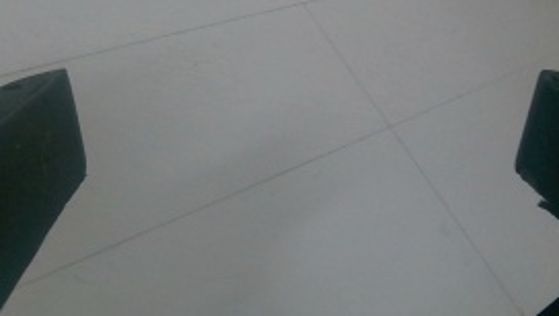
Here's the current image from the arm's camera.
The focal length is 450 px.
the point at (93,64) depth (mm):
206
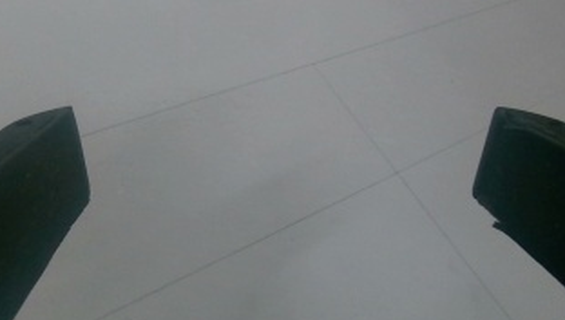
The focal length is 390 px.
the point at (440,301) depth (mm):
198
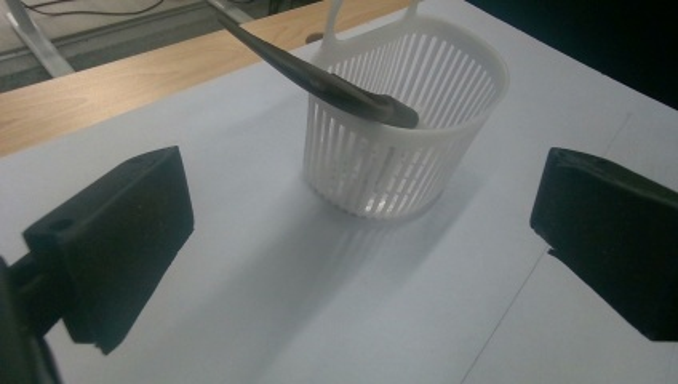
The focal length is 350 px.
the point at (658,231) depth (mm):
61
